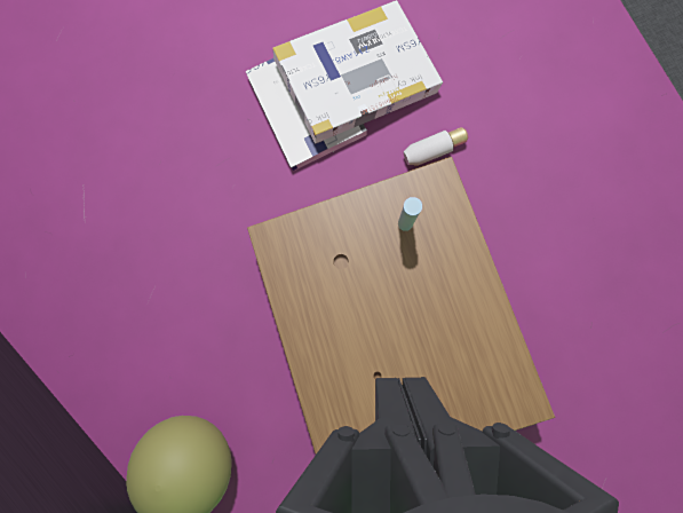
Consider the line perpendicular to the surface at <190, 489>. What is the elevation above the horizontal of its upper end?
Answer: 56°
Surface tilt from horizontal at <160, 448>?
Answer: 38°
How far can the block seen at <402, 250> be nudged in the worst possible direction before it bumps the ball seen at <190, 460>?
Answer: 5.9 cm
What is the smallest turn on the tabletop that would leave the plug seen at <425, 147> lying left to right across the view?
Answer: 22°
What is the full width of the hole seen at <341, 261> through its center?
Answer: 1.0 cm
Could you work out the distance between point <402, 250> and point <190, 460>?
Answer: 18.6 cm
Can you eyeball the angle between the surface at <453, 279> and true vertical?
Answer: 90°
